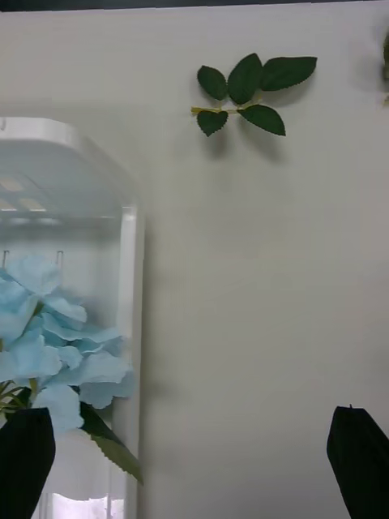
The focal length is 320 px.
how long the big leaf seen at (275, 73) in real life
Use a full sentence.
The object referred to as the big leaf seen at (275, 73) is roughly 5cm long.
